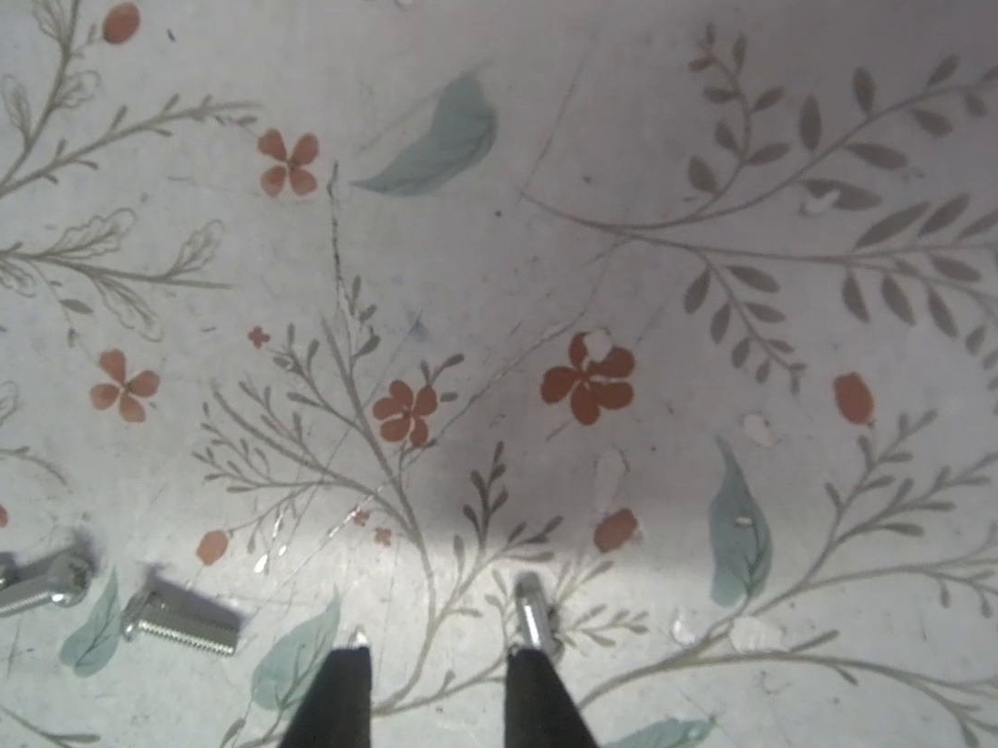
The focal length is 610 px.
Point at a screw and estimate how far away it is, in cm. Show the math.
Location: (62, 583)
Edge pixels: (1, 617), (89, 567)
Apparent size = √((89 - 1)² + (617 - 567)²) = 101 px
Actual size ≈ 2.3 cm
Distance = focal length × actual size / apparent size = 610 × 2.3 / 101 = 13.9 cm
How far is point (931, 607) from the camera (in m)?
0.121
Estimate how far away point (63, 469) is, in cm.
13.2
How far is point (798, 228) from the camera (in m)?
0.112
